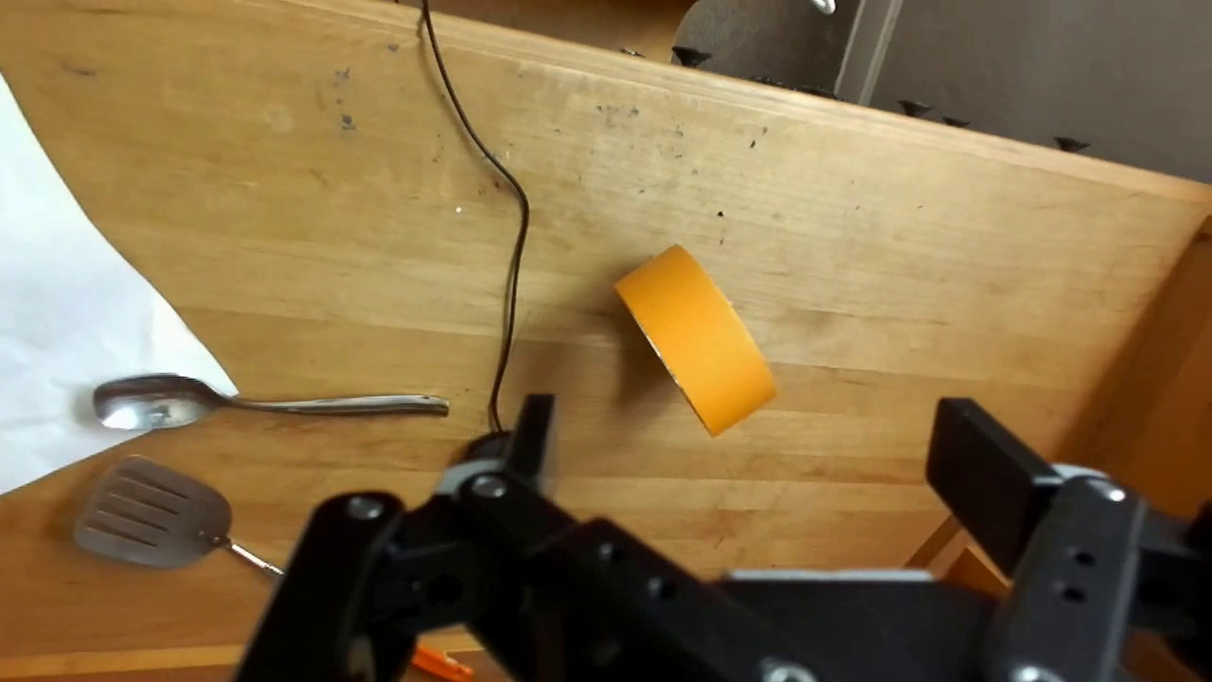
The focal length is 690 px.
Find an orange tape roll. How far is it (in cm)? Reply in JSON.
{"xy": [698, 342], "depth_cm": 40.4}
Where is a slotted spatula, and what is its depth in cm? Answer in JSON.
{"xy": [151, 512], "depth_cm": 44.7}
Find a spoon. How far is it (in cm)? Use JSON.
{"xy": [322, 406], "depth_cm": 45.9}
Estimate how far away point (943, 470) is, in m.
0.154
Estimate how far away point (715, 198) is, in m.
0.475
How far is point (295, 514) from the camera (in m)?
0.494
